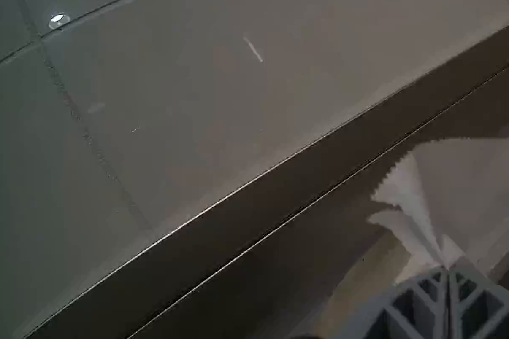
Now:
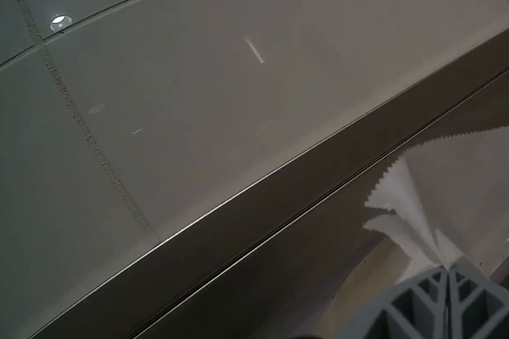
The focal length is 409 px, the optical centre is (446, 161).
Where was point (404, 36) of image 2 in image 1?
[403, 34]
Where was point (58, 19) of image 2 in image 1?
[56, 17]
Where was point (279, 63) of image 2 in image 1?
[278, 61]
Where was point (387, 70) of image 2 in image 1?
[386, 68]
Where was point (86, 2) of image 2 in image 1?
[84, 0]
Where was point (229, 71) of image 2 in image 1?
[228, 68]
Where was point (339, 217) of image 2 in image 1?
[338, 215]
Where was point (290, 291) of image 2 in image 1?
[289, 288]
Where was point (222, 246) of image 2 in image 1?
[221, 244]
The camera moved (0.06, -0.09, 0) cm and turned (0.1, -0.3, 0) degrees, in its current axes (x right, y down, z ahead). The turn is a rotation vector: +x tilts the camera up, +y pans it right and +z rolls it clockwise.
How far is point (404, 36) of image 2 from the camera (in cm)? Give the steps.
In image 1: (403, 34)
Lens distortion: small
With the camera's turn undone = (403, 34) rotated by (-0.1, 0.3, 0) degrees = (405, 35)
Shift in x = 405 - 404 = 1 px, too small to triangulate
Depth by eye ≈ 27.5 cm
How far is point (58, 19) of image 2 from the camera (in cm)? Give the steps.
In image 1: (56, 17)
Lens distortion: too large to triangulate
Depth by eye ≈ 17.0 cm
